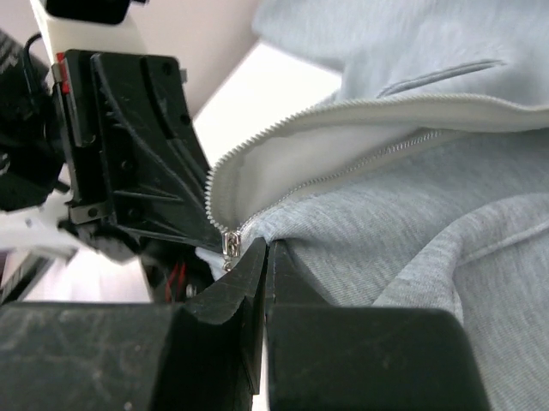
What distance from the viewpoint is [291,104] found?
1.536 ft

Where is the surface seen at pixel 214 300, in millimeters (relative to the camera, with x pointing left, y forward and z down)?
(16, 79, 23)

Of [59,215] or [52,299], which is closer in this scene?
[59,215]

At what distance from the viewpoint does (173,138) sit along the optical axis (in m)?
0.196

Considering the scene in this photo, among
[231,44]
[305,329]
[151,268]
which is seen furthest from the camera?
[231,44]

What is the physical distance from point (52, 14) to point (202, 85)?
0.481 meters

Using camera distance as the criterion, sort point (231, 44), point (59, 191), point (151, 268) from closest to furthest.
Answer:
point (59, 191) → point (151, 268) → point (231, 44)

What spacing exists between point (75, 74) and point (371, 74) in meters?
0.309

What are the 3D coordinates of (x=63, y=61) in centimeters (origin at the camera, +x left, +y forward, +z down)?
(11.6, 17.6, -7.5)

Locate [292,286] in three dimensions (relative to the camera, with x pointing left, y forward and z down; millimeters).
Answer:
(-3, 90, 22)

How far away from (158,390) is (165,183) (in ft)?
0.580

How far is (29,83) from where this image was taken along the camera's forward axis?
222 millimetres

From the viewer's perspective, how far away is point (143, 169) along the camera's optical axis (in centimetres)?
19.9

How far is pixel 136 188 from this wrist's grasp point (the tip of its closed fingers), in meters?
0.102

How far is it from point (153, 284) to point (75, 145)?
32.8 centimetres

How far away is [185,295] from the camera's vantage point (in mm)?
414

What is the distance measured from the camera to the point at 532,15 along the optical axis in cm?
29.1

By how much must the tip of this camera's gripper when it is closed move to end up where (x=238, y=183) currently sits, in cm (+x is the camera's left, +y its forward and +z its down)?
(1.6, 1.7, -2.9)

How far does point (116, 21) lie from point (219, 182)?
0.406 feet

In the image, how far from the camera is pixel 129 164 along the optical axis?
0.652 ft

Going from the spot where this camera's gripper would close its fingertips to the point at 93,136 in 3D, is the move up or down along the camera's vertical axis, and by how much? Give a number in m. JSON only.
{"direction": "up", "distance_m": 0.057}

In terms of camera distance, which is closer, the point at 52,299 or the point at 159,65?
the point at 159,65

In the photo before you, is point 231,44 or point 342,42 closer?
point 342,42

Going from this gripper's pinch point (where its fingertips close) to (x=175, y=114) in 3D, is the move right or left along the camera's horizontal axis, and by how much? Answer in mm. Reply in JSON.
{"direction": "left", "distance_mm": 58}

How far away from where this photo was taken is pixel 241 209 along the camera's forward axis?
170mm

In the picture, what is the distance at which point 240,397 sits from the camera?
0.236ft

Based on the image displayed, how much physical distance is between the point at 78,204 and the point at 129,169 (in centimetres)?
3.8
